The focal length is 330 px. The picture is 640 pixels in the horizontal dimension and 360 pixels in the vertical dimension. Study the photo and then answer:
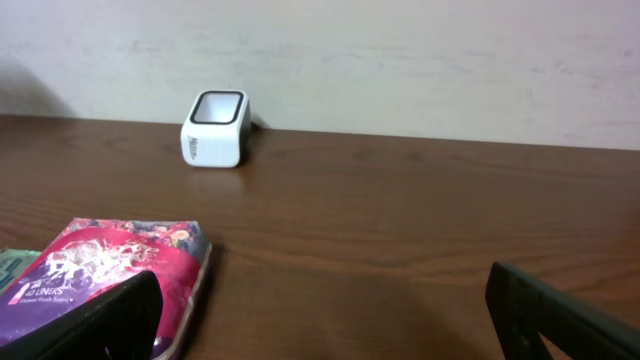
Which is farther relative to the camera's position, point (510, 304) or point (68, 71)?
point (68, 71)

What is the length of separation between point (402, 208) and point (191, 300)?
10.51 inches

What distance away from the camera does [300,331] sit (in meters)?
0.265

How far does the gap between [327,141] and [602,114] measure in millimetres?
472

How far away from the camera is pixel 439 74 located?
1.798 feet

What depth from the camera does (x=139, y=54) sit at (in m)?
0.590

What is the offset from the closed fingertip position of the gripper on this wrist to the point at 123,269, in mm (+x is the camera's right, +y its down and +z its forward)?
(-141, 31, 140)

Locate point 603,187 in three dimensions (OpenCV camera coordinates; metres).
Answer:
(0.409, 0.013, 0.459)

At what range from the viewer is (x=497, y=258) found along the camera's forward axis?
0.337 meters

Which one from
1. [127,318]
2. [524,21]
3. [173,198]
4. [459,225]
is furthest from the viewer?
[524,21]

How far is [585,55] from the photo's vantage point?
509 mm

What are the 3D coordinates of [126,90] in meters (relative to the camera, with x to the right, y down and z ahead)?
(-0.372, -0.172, 0.629)

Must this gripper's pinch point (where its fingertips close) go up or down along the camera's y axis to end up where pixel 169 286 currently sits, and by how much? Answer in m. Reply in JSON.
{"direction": "down", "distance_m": 0.045}

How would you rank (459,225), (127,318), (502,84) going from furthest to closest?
(502,84) → (459,225) → (127,318)

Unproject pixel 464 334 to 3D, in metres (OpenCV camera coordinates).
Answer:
(0.121, 0.128, 0.263)

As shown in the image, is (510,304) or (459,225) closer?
(510,304)

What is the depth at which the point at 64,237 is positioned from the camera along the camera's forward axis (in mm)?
271

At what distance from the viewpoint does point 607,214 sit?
40.3cm

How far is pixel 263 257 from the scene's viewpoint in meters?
0.336

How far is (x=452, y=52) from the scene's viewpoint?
1.731 feet

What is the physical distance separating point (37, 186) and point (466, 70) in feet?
2.214

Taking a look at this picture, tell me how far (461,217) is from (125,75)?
0.633 metres

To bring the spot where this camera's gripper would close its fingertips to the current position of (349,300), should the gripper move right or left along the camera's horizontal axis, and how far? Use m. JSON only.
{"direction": "right", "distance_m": 0.029}

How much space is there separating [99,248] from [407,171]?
0.397m

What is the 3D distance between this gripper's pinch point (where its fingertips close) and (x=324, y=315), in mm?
201

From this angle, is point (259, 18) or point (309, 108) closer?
point (259, 18)

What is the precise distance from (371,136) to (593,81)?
0.369 meters
